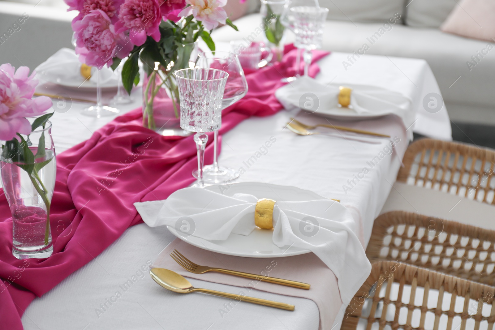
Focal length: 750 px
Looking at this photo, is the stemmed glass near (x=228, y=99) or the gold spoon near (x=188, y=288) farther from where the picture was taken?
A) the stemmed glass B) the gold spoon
A)
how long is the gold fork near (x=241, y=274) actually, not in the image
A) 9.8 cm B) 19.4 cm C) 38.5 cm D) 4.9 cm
B)
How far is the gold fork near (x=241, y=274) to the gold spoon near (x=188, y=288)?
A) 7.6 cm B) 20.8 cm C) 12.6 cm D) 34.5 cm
A)
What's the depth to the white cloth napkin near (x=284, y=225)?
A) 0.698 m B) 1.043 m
B)
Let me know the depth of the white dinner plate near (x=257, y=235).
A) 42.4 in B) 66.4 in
A)
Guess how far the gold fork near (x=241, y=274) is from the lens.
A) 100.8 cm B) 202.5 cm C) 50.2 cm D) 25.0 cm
A)
